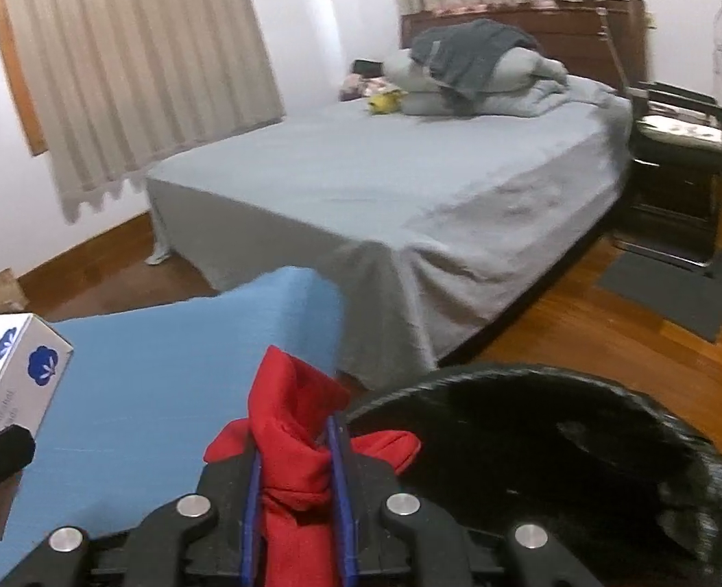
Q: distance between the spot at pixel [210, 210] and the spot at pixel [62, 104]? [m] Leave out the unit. 1.46
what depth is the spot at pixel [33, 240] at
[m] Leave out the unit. 1.95
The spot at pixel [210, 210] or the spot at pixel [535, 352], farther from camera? spot at pixel [210, 210]
